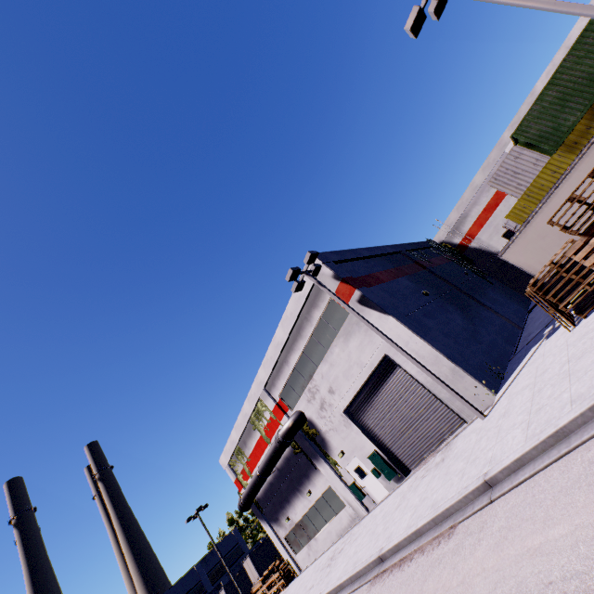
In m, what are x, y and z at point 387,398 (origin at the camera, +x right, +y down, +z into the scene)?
(4.85, 5.45, 15.91)

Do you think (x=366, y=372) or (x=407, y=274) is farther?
(x=407, y=274)

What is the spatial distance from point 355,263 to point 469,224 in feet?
62.9

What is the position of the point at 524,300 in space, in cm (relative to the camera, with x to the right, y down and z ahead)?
(2112, 30, 2753)

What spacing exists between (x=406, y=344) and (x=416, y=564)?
8329mm

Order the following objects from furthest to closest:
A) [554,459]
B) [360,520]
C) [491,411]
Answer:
[360,520], [491,411], [554,459]

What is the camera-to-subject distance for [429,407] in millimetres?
14492

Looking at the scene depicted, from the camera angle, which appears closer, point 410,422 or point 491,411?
point 491,411

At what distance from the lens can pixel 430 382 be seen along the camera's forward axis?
45.7 feet

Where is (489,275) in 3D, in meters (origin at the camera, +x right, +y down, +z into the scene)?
(19.59, -2.22, 30.22)

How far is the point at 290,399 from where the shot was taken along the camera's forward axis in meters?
20.7

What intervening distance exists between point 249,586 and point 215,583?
16.2 metres

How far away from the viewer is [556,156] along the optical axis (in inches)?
706

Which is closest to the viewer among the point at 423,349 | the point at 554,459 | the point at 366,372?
the point at 554,459

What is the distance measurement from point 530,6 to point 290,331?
54.1 feet

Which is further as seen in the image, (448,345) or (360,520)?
(360,520)

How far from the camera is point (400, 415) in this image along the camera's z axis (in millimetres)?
15586

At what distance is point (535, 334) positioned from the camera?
46.9ft

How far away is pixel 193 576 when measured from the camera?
1973 inches

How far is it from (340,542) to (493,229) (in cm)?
2966

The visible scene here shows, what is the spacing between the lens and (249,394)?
2325 cm

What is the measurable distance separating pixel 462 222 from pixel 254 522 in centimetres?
6114

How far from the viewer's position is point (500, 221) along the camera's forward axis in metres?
29.0
